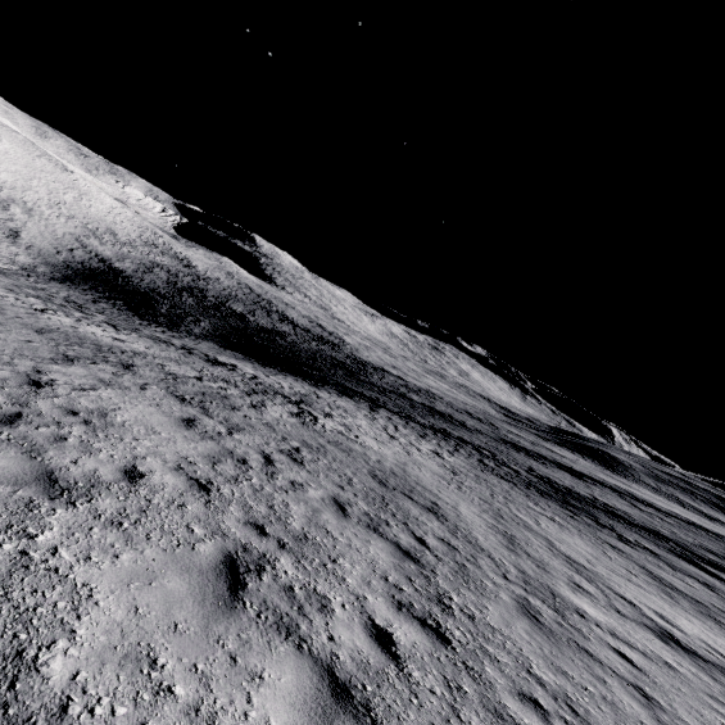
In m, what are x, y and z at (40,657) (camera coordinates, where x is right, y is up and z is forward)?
(-2.24, -2.06, 2.83)

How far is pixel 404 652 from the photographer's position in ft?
15.6

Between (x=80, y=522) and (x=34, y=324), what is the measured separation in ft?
40.0

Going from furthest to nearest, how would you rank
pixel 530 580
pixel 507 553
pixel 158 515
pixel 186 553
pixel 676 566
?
pixel 676 566 → pixel 507 553 → pixel 530 580 → pixel 158 515 → pixel 186 553

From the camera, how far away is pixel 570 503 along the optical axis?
83.6 ft

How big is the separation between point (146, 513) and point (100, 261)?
8624 centimetres

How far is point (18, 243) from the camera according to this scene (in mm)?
64485

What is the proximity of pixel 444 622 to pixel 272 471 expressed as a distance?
4.65 m

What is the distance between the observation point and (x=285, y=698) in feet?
11.2

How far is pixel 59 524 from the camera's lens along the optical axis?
4.26m

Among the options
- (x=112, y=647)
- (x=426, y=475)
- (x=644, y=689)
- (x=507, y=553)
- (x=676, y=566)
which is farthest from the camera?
(x=676, y=566)

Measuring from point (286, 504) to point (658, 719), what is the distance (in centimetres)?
641

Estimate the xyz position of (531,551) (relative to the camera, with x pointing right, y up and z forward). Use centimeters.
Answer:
(510, -569, 1232)

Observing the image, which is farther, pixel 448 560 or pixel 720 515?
pixel 720 515

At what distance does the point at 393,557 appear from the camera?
7.28 metres

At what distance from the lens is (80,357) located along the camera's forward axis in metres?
11.6

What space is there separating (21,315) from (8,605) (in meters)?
14.5

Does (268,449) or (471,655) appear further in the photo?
(268,449)

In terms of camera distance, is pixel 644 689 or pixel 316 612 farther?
pixel 644 689

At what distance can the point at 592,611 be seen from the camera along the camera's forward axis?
9356 mm

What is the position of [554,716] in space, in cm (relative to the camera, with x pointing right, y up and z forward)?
(228, -420, 484)

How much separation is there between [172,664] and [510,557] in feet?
31.1

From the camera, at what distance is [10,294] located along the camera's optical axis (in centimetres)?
1835
